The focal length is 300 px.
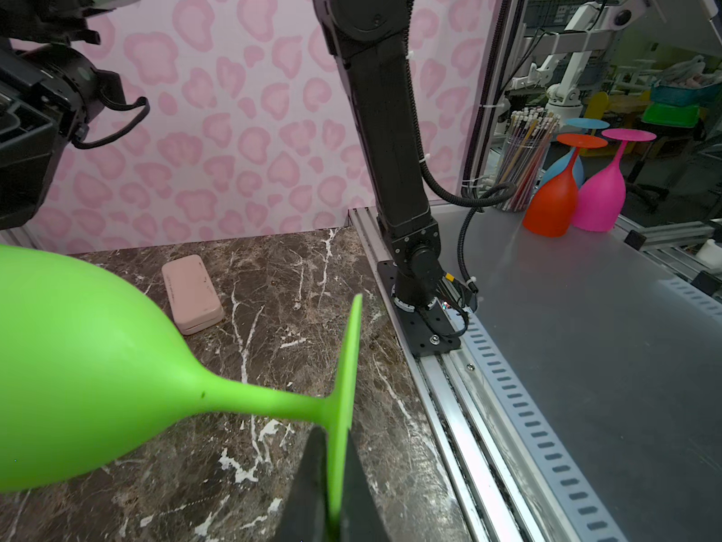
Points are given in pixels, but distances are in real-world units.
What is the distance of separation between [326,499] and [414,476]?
0.300m

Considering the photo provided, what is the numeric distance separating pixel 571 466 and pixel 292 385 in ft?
1.029

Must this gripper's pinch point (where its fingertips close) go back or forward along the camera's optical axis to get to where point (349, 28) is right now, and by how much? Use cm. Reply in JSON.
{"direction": "forward", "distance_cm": 13.9}

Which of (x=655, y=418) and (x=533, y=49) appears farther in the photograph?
(x=533, y=49)

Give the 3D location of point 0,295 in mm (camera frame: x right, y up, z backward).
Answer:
(-109, -7, -80)

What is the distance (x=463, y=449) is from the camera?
0.344 metres

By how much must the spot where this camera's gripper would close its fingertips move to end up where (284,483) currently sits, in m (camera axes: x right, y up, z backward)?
(-0.069, -0.152, -0.207)

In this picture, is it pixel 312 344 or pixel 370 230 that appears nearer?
pixel 312 344

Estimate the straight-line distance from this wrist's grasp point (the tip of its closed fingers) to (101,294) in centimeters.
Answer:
9.0

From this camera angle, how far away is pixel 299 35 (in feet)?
1.749

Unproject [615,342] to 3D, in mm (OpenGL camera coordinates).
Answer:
(354, -94, -469)

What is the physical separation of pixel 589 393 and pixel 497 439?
145 millimetres

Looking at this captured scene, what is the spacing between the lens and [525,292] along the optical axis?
54.0 cm

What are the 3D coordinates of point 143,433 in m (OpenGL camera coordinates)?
(-0.073, -0.051, -0.095)

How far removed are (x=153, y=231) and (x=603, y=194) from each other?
3.161 ft

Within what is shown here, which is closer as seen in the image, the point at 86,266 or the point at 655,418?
the point at 86,266

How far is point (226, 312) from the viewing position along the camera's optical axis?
1.543ft

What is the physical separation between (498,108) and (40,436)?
0.804 m

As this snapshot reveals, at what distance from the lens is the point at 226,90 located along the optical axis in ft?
1.799

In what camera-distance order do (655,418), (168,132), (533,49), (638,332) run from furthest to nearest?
(533,49)
(168,132)
(638,332)
(655,418)

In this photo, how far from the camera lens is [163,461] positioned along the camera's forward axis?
0.306 meters

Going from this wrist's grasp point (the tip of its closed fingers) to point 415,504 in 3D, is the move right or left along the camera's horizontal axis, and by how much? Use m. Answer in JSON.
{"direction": "right", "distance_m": 0.061}

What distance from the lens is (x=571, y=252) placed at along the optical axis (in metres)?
0.636

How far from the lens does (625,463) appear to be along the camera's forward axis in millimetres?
347

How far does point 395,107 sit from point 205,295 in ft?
1.209

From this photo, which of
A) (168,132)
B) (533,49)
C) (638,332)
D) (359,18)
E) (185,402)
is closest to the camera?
(185,402)

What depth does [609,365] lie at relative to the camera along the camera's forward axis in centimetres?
43.8
